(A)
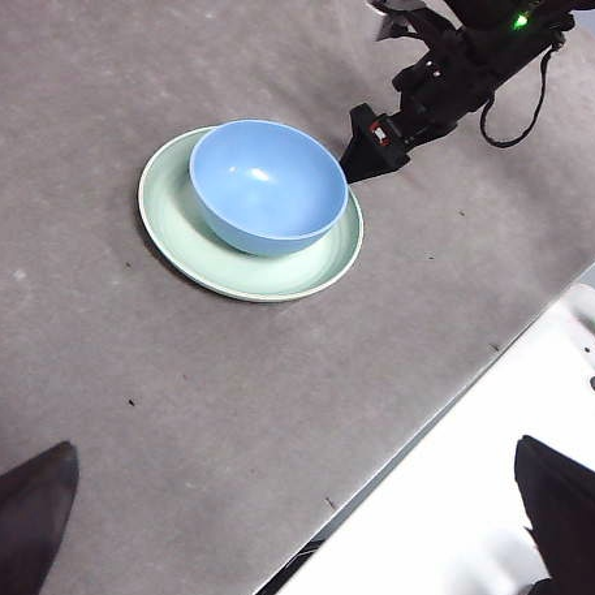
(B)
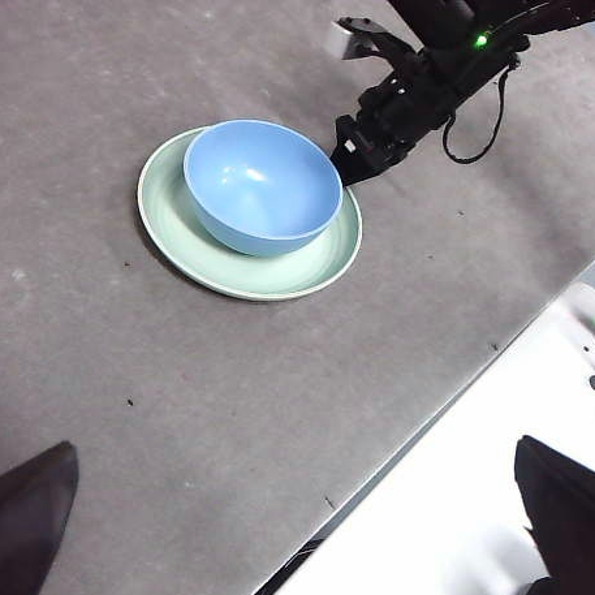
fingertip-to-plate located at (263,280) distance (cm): 39
